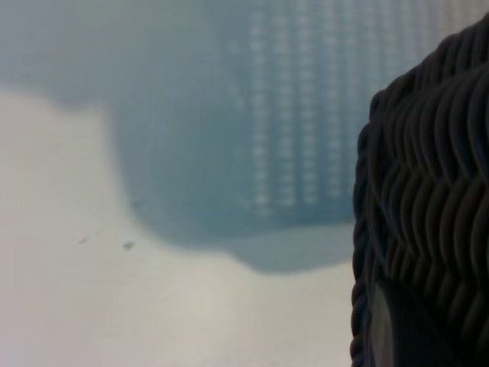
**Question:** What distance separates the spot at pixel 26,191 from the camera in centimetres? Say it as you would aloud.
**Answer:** Eighteen centimetres.

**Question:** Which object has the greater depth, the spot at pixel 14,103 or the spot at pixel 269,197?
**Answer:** The spot at pixel 269,197.

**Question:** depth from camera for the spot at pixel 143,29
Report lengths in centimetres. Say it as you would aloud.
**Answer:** Eighteen centimetres.

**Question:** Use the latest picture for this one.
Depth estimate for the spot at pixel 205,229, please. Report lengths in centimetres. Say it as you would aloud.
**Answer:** Twenty centimetres.

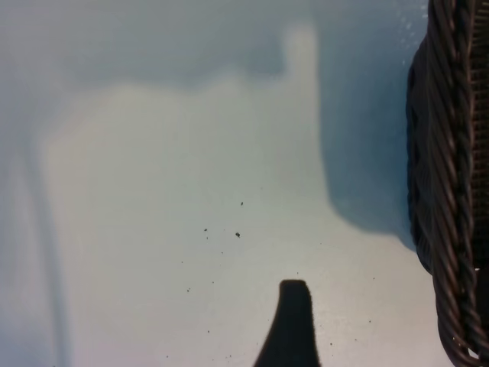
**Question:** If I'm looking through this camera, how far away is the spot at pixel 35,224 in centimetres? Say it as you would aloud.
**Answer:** Twenty-four centimetres.

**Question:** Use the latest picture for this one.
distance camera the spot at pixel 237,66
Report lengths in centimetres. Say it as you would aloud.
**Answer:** Twenty-three centimetres.

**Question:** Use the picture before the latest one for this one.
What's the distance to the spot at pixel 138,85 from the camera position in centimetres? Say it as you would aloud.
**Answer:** Nineteen centimetres.

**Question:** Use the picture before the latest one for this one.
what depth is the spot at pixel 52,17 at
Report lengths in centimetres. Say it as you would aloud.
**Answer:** Seventeen centimetres.

